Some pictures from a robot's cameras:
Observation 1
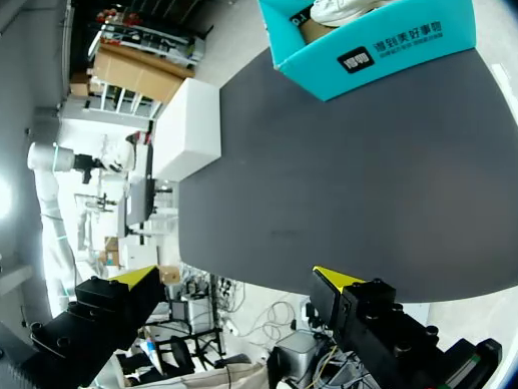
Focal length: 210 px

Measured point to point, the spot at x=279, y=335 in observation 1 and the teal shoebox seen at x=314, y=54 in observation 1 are 1697 mm apart.
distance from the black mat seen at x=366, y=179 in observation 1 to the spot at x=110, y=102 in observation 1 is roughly 5602 mm
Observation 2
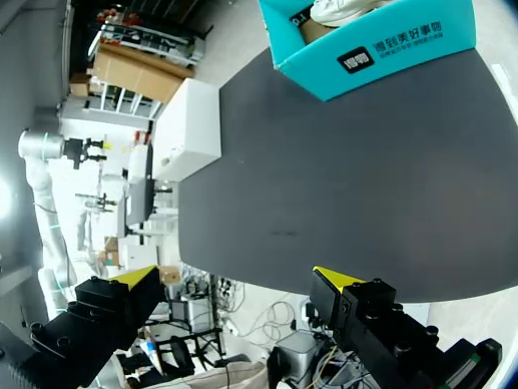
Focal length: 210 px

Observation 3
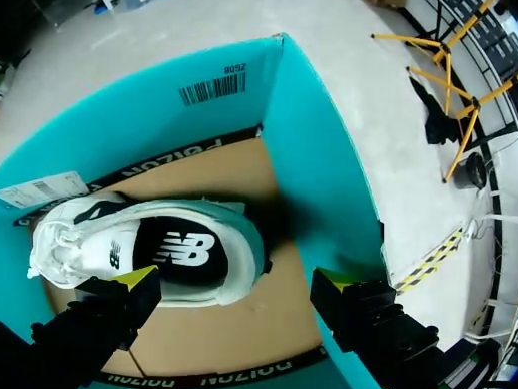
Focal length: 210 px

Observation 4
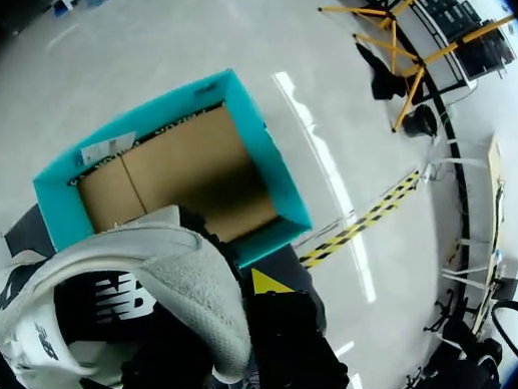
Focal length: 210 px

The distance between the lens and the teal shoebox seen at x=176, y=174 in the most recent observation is 413 mm.
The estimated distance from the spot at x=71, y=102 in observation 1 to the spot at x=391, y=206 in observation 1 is 5933 mm.
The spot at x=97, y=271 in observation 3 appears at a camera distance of 127 mm.
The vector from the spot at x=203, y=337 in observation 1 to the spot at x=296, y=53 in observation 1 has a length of 2615 mm.
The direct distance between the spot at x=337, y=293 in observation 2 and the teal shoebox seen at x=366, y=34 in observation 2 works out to 339 mm.
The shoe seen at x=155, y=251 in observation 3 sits 169 mm from the camera.
